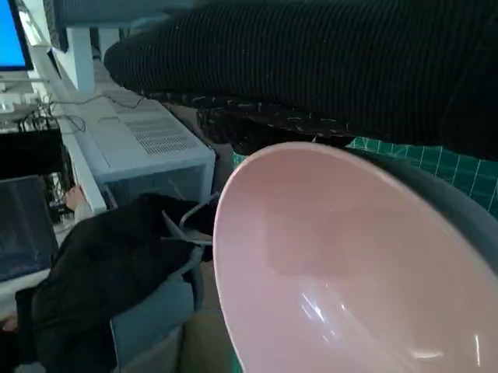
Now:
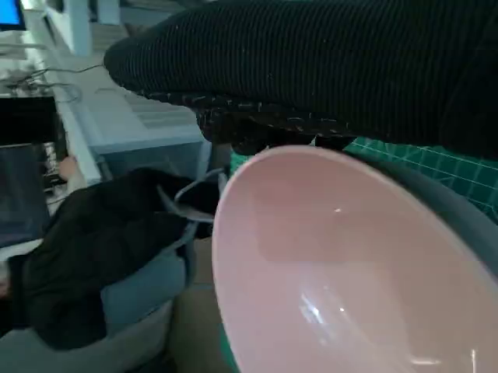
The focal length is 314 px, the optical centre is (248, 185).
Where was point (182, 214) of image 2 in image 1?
[188, 239]
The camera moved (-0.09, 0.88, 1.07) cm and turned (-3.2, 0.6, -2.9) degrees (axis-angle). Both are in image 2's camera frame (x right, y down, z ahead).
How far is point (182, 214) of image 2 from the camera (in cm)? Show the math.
Same point in image 1: (188, 239)
Lens distortion: small
Without the rotation = (188, 239) rotated by (3.2, -0.6, 2.9) degrees = (183, 218)
Parallax in y = 218 − 214 = 4 px, too small to triangulate
Estimated depth ≈ 83.8 cm
